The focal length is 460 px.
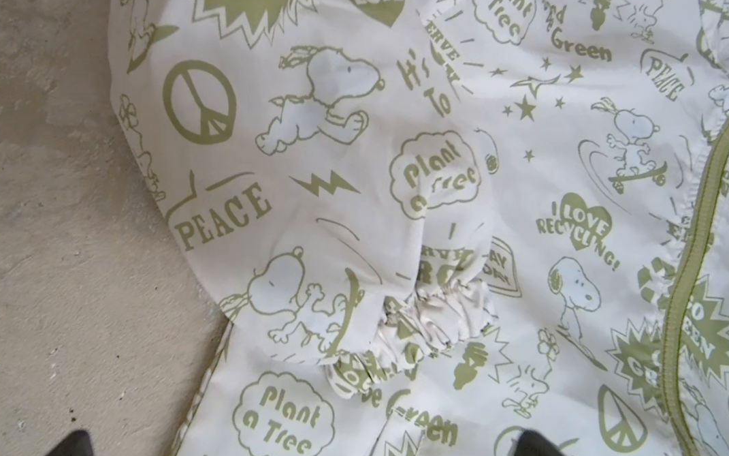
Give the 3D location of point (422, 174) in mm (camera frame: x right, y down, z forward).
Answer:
(22, -21, 190)

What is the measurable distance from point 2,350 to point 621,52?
36.8cm

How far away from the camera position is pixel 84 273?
0.626ft

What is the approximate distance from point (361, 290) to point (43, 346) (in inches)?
5.44

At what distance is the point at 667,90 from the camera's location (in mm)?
318

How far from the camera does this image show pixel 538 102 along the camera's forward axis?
0.299 m

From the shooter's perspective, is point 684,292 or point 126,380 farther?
point 684,292

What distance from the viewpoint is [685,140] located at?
33.9 cm

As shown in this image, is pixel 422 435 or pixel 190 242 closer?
pixel 190 242

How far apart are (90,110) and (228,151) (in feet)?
0.288

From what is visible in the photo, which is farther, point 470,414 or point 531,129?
point 531,129

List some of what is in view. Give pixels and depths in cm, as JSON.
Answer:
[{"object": "folded sleeve cuff", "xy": [417, 324], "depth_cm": 20.7}]

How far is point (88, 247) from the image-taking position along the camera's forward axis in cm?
19.3

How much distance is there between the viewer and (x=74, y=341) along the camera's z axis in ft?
0.614

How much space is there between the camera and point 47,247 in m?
0.186

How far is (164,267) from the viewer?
0.204 metres

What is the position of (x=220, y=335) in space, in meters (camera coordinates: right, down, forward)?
(-0.069, 0.047, 0.211)

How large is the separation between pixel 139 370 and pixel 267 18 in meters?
0.152
